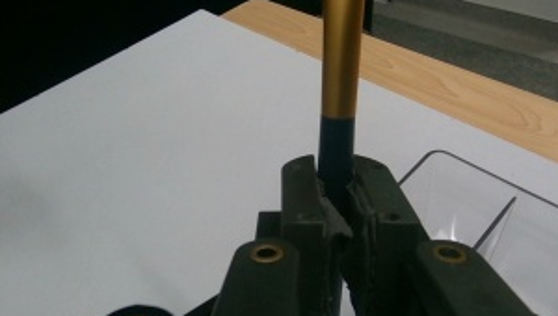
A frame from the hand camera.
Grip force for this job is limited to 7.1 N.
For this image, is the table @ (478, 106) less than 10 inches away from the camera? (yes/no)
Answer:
No
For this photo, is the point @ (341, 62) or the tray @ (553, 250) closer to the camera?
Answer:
Between the point @ (341, 62) and the tray @ (553, 250), the one more in the foreground is the point @ (341, 62).
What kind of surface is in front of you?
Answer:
A plain white sheet or board lies over a light wooden tabletop.
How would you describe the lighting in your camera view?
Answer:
Rather dim, with muted colours
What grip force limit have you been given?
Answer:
7.1 N
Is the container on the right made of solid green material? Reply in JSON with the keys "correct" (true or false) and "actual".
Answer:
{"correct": false, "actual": "The container is clear and see-through."}
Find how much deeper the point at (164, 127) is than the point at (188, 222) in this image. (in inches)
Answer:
The additional distance from the camera to the point at (164, 127), beyond the point at (188, 222), is 3.6 inches.
